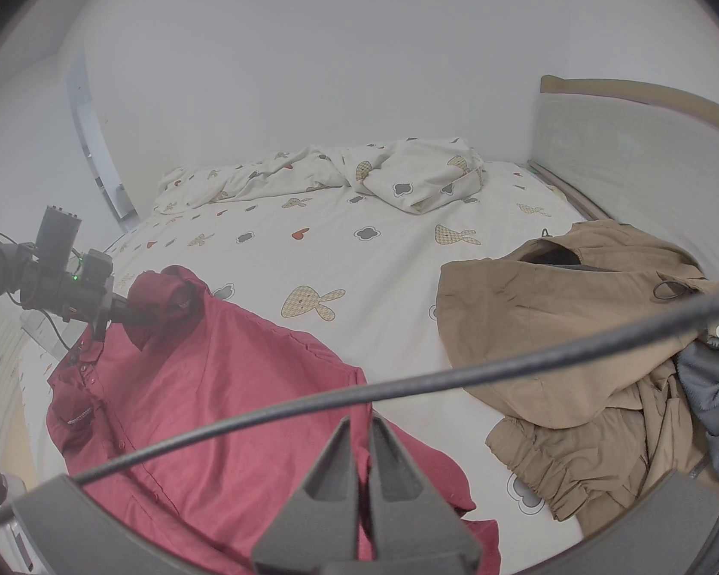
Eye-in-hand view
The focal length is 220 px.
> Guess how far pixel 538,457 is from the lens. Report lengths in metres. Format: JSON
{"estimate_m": 0.109}
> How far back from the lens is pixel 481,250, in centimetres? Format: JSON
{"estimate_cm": 32.9}
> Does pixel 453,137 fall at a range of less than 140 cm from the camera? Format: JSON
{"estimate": true}
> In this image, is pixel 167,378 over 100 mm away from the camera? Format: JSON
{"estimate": true}
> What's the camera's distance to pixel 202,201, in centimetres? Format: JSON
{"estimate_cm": 78.8}
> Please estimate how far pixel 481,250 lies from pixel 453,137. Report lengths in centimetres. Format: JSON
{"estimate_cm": 70.5}
